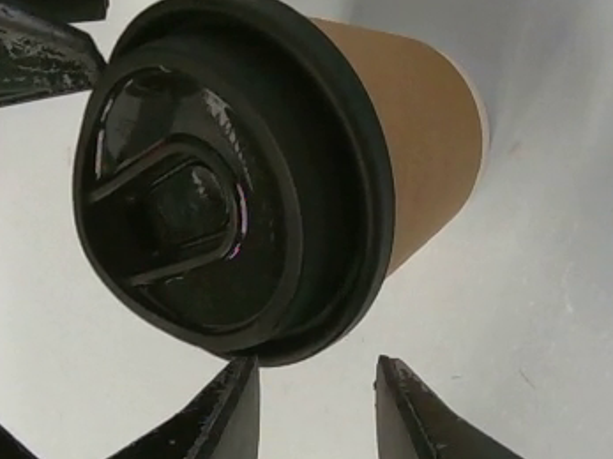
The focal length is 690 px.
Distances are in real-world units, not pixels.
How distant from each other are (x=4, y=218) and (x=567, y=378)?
32.8cm

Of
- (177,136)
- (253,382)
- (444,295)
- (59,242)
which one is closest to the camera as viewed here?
(253,382)

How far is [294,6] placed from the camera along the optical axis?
0.254 metres

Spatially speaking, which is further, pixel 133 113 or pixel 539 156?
pixel 539 156

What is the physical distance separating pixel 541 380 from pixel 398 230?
0.107 meters

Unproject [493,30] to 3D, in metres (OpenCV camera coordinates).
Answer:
(0.057, -0.060, 0.214)

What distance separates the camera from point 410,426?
0.323 feet

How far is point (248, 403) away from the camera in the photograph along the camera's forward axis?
12.4 cm

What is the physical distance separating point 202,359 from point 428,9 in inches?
7.67

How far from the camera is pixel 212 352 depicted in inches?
6.62

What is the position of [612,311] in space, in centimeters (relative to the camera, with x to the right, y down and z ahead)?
(9.5, 2.6, 21.1)

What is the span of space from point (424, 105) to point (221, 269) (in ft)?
0.215

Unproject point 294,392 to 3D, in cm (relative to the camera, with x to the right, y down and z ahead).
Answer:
(-0.5, 7.3, 30.2)

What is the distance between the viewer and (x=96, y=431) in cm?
41.5

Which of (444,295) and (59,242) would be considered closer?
(444,295)

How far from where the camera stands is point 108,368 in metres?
0.387

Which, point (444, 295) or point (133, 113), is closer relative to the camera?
point (133, 113)

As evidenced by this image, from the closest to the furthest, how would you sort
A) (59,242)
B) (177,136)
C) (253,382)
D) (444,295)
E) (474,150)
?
(253,382) < (177,136) < (474,150) < (444,295) < (59,242)

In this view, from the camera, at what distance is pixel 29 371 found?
1.462ft

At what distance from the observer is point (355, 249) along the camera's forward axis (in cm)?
15.1

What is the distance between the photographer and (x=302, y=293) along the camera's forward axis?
0.147 meters

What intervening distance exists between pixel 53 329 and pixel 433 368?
0.830ft

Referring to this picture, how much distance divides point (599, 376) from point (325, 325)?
11.1cm
